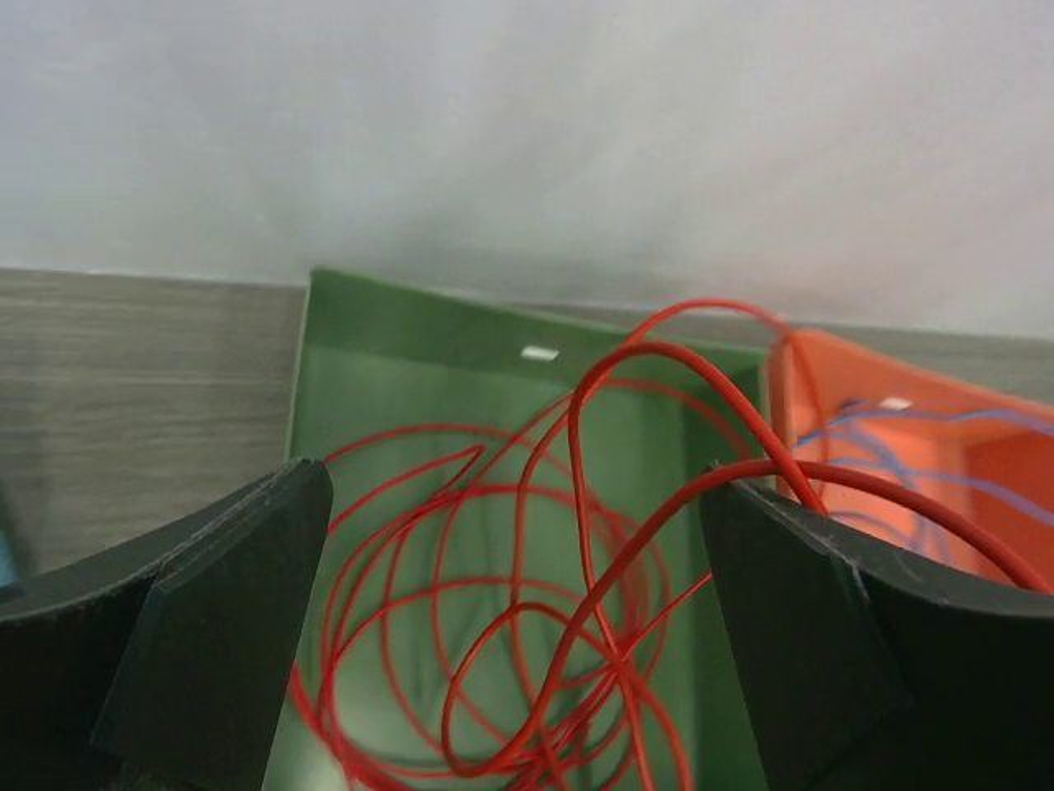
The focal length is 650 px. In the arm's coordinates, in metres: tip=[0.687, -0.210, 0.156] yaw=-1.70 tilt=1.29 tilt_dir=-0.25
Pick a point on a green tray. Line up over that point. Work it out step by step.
Green tray: at (392, 355)
Where the gripper would land: (397, 553)
Error right in the picture ~ -0.010 m
Error up in the picture ~ 0.079 m
Picture right, in the arm's axes = (cos(yaw), sin(yaw)) = (cos(-1.70), sin(-1.70)) = (-0.129, -0.992)
Picture up, in the arm's axes = (-sin(yaw), cos(yaw)) = (0.992, -0.129)
Move = error right * picture right + error up * picture up = -0.010 * (-0.129, -0.992) + 0.079 * (0.992, -0.129) = (0.080, 0.000) m
Target = tip + move = (0.687, -0.210) + (0.080, 0.000) = (0.767, -0.210) m
Distance to move = sqrt(0.080**2 + 0.000**2) = 0.080 m
Lined up before the move (within 0.02 m)? 0.080 >= 0.02, so no
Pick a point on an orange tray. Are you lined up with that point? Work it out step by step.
Orange tray: at (997, 452)
Where the gripper would land: (397, 553)
Error right in the picture ~ 0.326 m
Error up in the picture ~ 0.067 m
Picture right, in the arm's axes = (cos(yaw), sin(yaw)) = (cos(-1.70), sin(-1.70)) = (-0.129, -0.992)
Picture up, in the arm's axes = (-sin(yaw), cos(yaw)) = (0.992, -0.129)
Move = error right * picture right + error up * picture up = 0.326 * (-0.129, -0.992) + 0.067 * (0.992, -0.129) = (0.024, -0.332) m
Target = tip + move = (0.687, -0.210) + (0.024, -0.332) = (0.711, -0.542) m
Distance to move = sqrt(0.024**2 + (-0.332)**2) = 0.333 m
Lined up (within 0.02 m)? 0.333 >= 0.02, so no
